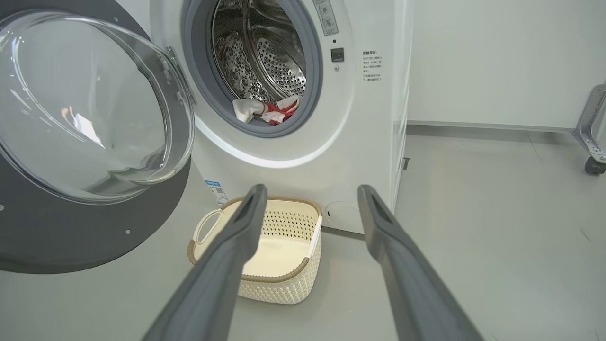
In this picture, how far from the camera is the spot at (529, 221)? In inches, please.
around 22.2 inches

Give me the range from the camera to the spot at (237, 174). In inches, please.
around 25.2 inches

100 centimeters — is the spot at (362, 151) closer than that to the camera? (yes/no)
yes

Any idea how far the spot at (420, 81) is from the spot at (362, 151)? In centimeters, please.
around 58.8 centimeters

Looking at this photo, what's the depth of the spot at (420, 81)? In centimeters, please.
around 84.6 centimeters

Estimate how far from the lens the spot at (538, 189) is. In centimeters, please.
around 64.2 centimeters

